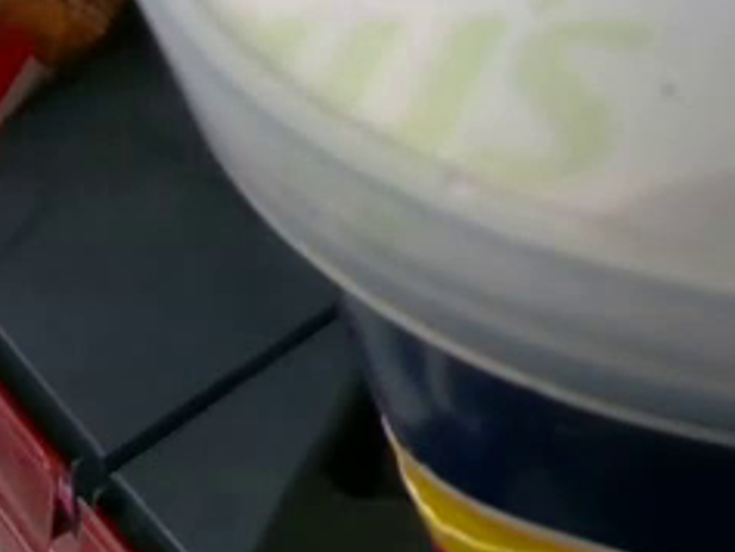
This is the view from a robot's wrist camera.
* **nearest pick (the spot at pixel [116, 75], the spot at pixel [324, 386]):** the spot at pixel [324, 386]
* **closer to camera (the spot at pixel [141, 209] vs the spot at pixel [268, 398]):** the spot at pixel [268, 398]
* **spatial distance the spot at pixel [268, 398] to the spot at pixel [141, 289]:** 73 millimetres
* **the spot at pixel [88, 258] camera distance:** 400 millimetres
